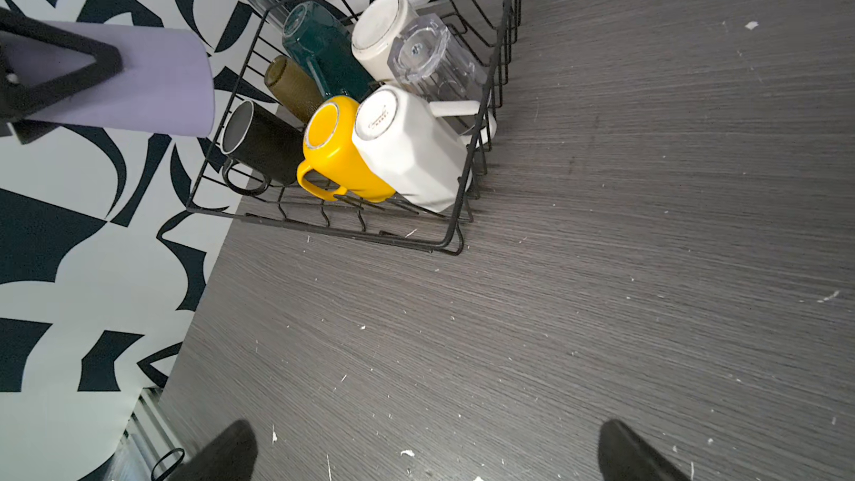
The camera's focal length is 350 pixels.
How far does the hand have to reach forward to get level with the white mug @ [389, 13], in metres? 0.374 metres
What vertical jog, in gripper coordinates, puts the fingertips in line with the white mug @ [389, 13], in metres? up: 0.116 metres
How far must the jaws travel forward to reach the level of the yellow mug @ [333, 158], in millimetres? 278 millimetres
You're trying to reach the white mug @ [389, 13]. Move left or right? left
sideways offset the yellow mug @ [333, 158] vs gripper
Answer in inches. left: 3.9 inches
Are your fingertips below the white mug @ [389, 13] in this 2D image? yes
